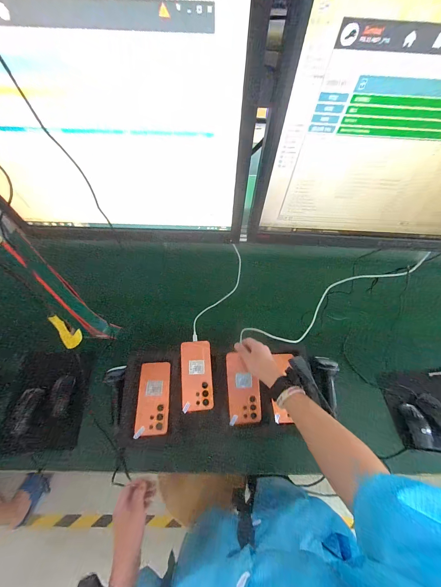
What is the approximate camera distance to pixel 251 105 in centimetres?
25.5

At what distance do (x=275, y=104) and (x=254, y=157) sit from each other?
71mm

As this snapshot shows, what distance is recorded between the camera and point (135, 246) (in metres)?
0.669

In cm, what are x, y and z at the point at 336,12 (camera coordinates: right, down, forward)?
(9.3, -22.5, 19.5)

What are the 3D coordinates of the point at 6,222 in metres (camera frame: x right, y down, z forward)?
(-0.376, -0.125, 0.424)

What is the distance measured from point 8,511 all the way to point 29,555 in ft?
0.699

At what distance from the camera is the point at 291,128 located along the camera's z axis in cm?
27.1

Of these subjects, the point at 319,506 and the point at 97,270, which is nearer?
the point at 319,506

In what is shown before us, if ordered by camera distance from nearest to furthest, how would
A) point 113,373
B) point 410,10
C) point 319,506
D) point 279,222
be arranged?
point 410,10, point 279,222, point 319,506, point 113,373

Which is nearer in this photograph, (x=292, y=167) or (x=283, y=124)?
(x=283, y=124)

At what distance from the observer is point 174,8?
193 mm

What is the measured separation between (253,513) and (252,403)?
206mm

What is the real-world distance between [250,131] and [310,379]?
1.411ft

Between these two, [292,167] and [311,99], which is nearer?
[311,99]

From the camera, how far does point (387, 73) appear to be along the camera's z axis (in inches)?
8.95

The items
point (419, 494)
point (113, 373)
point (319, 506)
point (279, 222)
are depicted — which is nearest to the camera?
point (419, 494)

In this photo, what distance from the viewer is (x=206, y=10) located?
0.195 metres

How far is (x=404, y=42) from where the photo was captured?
209 millimetres

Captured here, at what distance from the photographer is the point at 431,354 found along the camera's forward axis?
76.8 cm

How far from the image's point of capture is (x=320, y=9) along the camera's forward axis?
0.194 metres

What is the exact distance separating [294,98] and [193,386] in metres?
0.584

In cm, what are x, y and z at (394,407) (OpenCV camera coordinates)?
(48.8, 32.2, 68.0)

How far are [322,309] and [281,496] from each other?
47.8 centimetres
